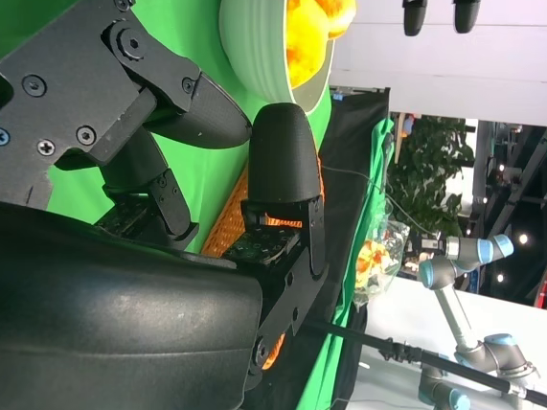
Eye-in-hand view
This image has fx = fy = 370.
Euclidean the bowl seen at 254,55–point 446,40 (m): 2.50
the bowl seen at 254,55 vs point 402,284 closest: bowl seen at 254,55
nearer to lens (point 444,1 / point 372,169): point 372,169
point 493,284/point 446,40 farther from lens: point 493,284
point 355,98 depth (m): 1.31
